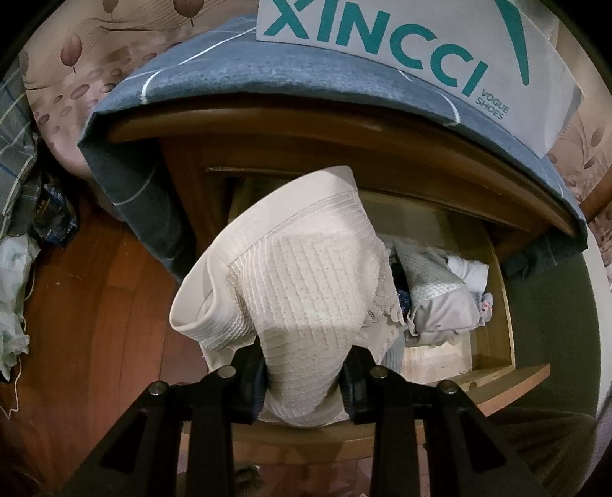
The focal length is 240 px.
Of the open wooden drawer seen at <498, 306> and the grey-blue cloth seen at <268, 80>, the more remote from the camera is the open wooden drawer.
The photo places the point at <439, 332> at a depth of 0.218m.
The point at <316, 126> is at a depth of 0.090m.
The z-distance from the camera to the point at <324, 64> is 0.065m.
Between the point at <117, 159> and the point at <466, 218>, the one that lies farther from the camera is the point at <466, 218>.
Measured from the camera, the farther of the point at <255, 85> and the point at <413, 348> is the point at <413, 348>.
